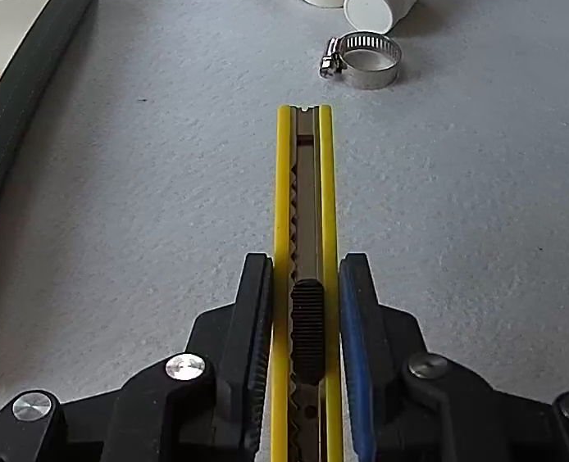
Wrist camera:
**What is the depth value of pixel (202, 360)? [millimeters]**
Approximately 84 millimeters.

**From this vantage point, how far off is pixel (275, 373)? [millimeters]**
I'd say 112 millimeters.

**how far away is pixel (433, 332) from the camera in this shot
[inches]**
6.8 inches, roughly.

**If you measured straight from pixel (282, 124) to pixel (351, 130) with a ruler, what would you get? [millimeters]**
About 93 millimeters, straight-line.

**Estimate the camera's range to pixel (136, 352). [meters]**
Looks like 0.169 meters.

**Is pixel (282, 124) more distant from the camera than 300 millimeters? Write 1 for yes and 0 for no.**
0

